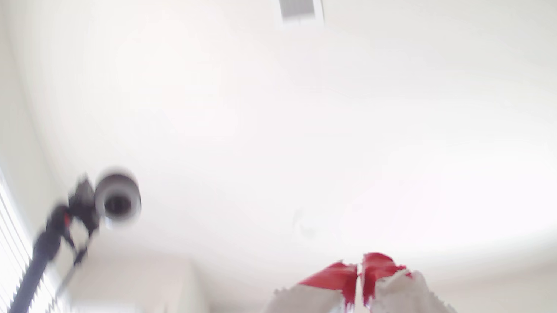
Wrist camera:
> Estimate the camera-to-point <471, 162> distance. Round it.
1.5 m
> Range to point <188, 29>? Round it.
1.3 m
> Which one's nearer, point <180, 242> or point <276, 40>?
point <276, 40>
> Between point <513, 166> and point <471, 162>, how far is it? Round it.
0.2 m
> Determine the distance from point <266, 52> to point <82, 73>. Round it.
0.7 m
